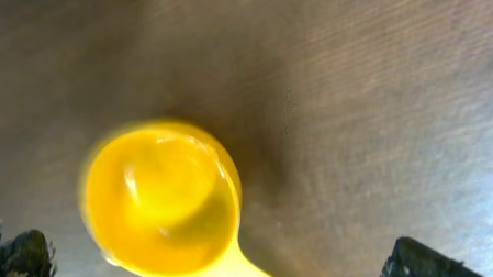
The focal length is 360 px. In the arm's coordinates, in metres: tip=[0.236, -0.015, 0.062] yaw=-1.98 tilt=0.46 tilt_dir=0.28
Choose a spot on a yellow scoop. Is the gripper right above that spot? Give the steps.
Yellow scoop: at (160, 189)
Spot straight below the gripper: (268, 189)
Gap right in the picture ~ -0.050 m
Gap up in the picture ~ -0.003 m
Picture right, in the arm's axes = (cos(yaw), sin(yaw)) = (cos(-1.98), sin(-1.98)) = (-0.398, -0.917)
Picture up, in the arm's axes = (-sin(yaw), cos(yaw)) = (0.917, -0.398)
Move = gap right * picture right + gap up * picture up = -0.050 * (-0.398, -0.917) + (-0.003) * (0.917, -0.398) = (0.017, 0.047) m
Goal = tip + move = (0.236, -0.015) + (0.017, 0.047) = (0.253, 0.032) m
Length of the move = sqrt(0.017**2 + 0.047**2) = 0.050 m
Lined up (within 0.02 m)? 0.050 >= 0.02, so no
